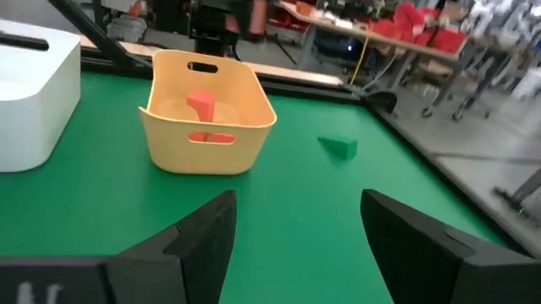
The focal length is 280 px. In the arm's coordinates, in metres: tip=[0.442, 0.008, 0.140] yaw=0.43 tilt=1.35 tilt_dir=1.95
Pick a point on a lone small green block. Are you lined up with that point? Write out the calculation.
Lone small green block: pixel (339, 145)
Spot straight below the gripper: below the image
Error right in the image ≈ 0.124 m
Error up in the image ≈ 0.279 m
Image right, in the arm's axes = (cos(yaw), sin(yaw)) = (cos(0.43), sin(0.43)) = (0.909, 0.417)
Image up, in the arm's axes = (-sin(yaw), cos(yaw)) = (-0.417, 0.909)
Move = error right × image right + error up × image up = 0.124 × (0.909, 0.417) + 0.279 × (-0.417, 0.909) = (-0.004, 0.305) m
New position = tip + move = (0.442, 0.008) + (-0.004, 0.305) = (0.438, 0.313) m
Length of the move = √((-0.004)² + 0.305²) = 0.305 m
Lined up (within 0.02 m)? 0.305 ≥ 0.02, so no
